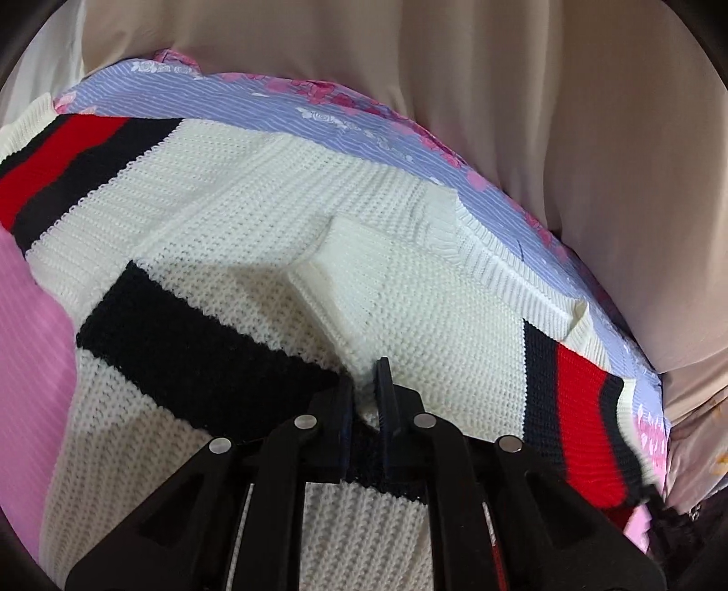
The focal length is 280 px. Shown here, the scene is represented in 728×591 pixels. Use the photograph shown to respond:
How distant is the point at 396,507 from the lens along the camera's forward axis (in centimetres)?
9.9

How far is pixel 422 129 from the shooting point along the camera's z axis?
1.049 feet

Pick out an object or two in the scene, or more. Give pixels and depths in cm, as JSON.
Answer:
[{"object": "small white knit sweater", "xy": [282, 209], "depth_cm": 14.2}]

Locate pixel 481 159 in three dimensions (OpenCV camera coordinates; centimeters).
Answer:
(16.0, -18.6, 32.2)

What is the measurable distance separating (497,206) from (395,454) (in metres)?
0.34

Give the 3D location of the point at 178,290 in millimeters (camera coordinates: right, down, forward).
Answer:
(-80, -3, 102)

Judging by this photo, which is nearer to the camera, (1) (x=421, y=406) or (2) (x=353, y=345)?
(1) (x=421, y=406)

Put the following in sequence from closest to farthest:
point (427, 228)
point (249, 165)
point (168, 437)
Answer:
point (168, 437)
point (249, 165)
point (427, 228)

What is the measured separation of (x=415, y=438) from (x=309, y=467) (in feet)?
0.11

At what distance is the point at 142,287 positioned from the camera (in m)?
0.09

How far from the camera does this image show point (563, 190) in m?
0.28

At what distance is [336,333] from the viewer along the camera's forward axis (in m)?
0.12

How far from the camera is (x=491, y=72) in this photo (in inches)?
8.13

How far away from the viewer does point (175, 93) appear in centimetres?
16.9

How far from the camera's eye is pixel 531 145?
260 mm

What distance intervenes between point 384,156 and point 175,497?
0.27 meters

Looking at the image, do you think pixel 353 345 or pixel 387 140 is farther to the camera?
pixel 387 140

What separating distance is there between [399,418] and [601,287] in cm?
49.5
